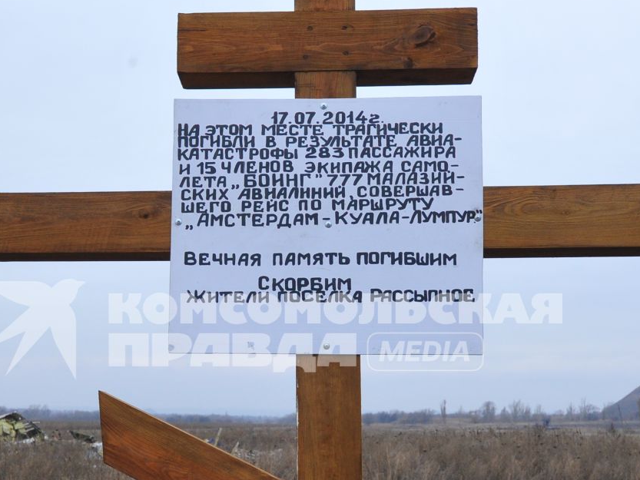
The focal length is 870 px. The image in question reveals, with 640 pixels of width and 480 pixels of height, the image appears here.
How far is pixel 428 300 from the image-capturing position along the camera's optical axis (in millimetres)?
2649

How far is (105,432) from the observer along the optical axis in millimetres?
2518

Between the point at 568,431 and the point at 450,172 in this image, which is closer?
the point at 450,172

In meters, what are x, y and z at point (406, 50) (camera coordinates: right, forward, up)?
(0.27, 2.81, 0.58)

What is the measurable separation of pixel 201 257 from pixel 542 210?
107 cm

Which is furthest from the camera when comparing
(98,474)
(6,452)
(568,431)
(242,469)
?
(568,431)

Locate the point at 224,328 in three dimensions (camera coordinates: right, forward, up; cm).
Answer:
(-29, 261, -27)

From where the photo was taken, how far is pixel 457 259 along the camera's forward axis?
2.69 m

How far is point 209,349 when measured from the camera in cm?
260

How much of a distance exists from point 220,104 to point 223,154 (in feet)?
0.53

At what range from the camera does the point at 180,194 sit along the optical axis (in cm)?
273

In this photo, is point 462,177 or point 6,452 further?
point 6,452

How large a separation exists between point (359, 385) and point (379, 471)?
40.6 feet

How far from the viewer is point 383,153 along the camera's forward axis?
2.74m

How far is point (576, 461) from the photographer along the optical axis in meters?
15.4

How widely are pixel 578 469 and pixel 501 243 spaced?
13.3 meters

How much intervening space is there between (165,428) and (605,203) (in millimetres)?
1534

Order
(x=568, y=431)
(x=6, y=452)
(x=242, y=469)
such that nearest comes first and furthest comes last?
(x=242, y=469) → (x=6, y=452) → (x=568, y=431)

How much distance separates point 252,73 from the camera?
2832 mm

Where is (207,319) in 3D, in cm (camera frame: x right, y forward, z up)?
(-34, 261, -24)

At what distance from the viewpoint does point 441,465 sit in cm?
1600

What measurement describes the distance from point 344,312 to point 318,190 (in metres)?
0.39

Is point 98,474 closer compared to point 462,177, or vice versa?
point 462,177
